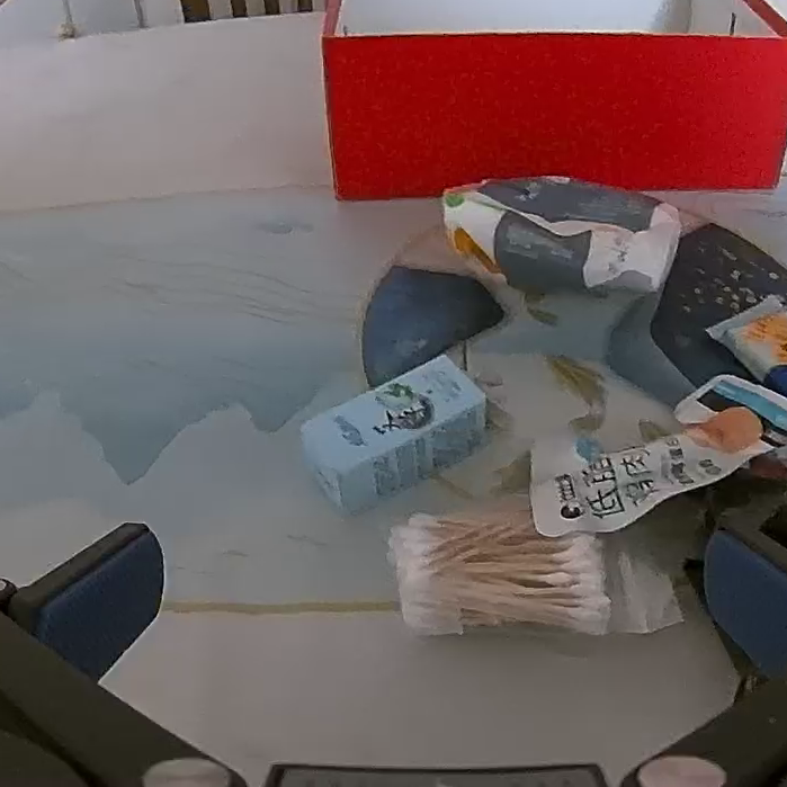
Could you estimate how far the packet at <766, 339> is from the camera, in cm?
39.7 cm
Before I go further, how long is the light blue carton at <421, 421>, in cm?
7.6 cm
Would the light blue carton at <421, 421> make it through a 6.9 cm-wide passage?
yes
